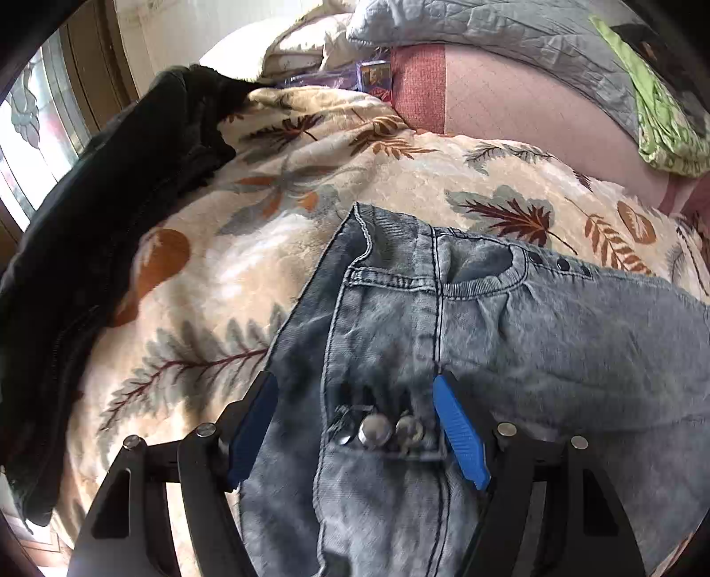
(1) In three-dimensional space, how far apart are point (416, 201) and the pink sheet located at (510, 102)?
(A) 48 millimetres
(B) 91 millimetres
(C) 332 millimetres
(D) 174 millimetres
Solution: C
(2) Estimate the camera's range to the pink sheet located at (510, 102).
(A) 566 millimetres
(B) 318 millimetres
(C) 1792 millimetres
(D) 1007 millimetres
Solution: B
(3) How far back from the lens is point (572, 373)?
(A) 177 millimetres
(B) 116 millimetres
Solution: B
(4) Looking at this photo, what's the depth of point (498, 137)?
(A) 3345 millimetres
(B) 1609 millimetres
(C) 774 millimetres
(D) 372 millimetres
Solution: D
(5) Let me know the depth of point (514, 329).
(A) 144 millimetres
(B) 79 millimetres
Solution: A
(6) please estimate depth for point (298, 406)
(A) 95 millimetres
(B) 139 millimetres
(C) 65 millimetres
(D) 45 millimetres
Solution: B
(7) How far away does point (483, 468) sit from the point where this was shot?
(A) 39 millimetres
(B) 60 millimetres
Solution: B
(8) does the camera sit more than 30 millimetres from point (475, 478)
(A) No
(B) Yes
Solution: B
